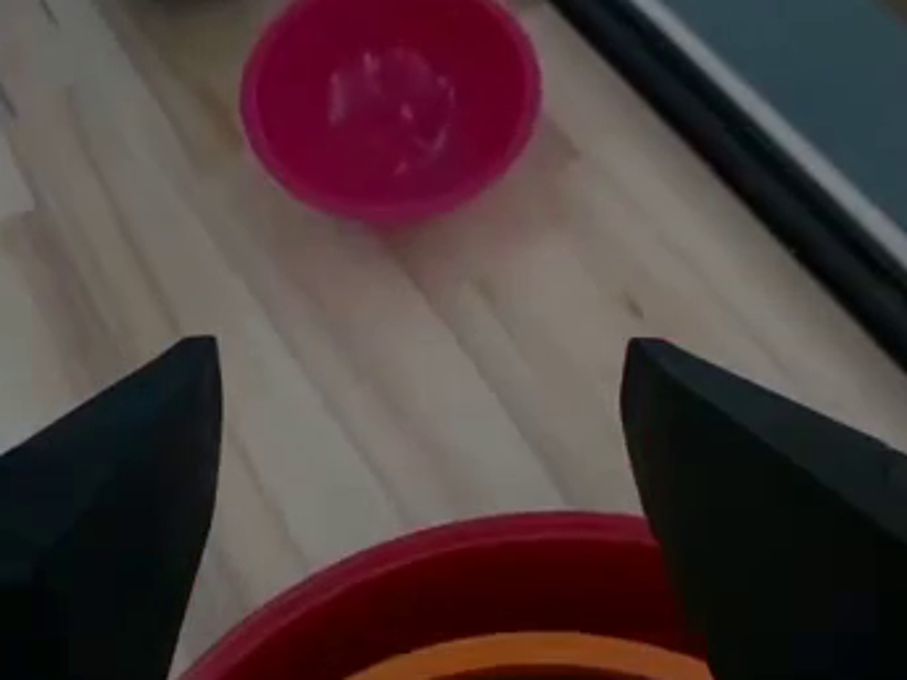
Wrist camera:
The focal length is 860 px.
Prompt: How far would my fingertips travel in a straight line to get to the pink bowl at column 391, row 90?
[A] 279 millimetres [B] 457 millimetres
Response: A

